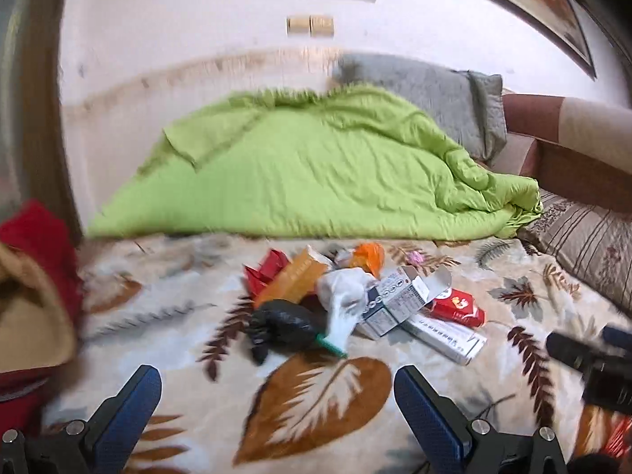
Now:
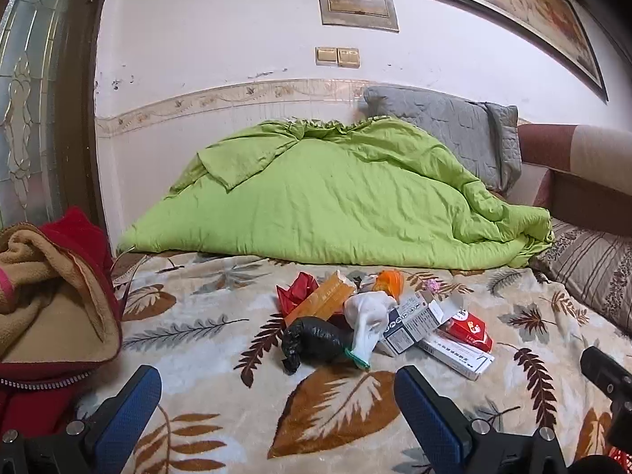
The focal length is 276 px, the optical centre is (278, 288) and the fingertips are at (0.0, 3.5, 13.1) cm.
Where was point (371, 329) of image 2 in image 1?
[347, 311]
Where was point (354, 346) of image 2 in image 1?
[327, 332]
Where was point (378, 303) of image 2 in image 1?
[354, 282]
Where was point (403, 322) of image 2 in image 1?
[384, 301]
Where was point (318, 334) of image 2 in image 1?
[287, 320]
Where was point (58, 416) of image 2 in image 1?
[24, 424]
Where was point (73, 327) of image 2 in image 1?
[30, 331]
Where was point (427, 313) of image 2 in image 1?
[411, 291]
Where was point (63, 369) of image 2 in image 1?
[23, 377]
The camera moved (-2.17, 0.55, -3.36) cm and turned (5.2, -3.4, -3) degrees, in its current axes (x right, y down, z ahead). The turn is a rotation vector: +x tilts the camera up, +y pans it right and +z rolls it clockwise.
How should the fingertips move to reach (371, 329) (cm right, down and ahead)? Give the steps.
Same point in image 1: (347, 311)
Lens distortion: too large to triangulate
Depth ~ 30.1 cm
Right of the camera ~ 10.7 cm
Down from the camera ~ 4.8 cm
Offset = (right, down, depth) - fingertips = (10.7, 4.8, 30.1) - (0.0, 3.5, 13.1) = (10.7, 1.3, 17.0) cm
Between the fingers? no
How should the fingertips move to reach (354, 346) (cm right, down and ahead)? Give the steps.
Same point in image 1: (327, 332)
Lens distortion: too large to triangulate
Depth ~ 27.5 cm
Right of the camera ~ 7.9 cm
Down from the camera ~ 6.1 cm
Offset = (right, down, depth) - fingertips = (7.9, 6.1, 27.5) - (0.0, 3.5, 13.1) = (7.9, 2.6, 14.4) cm
Between the fingers? no
